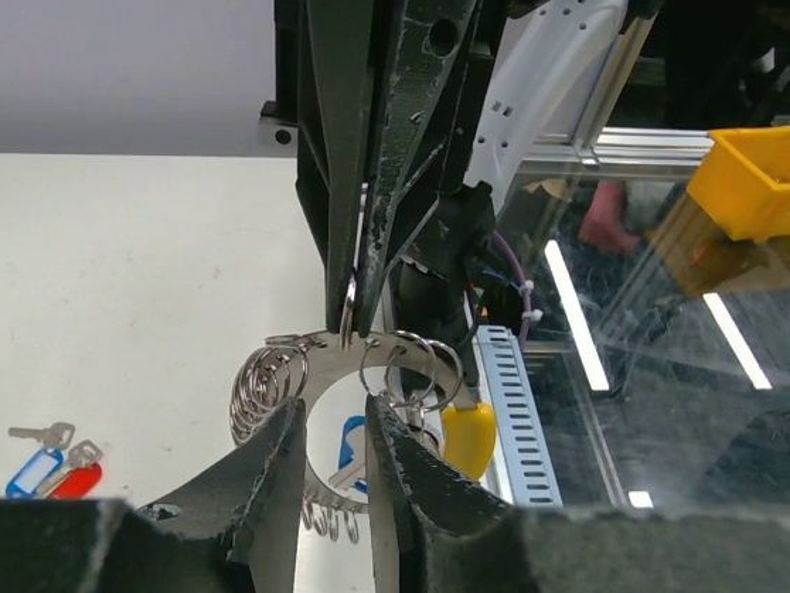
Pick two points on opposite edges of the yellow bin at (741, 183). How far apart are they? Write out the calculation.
True span ≈ 13.0 cm
Edges: (739, 129), (739, 239)
Apparent span = 239 - 129 = 110 px
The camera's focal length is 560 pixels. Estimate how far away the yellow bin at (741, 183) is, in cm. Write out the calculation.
Depth = focal length · true span / apparent span = 560 · 13.0 / 110 = 66.2 cm
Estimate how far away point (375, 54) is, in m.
0.149
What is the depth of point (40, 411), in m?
0.462
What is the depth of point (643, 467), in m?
0.459
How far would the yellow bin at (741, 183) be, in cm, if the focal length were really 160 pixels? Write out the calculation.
Depth = focal length · true span / apparent span = 160 · 13.0 / 110 = 18.9 cm
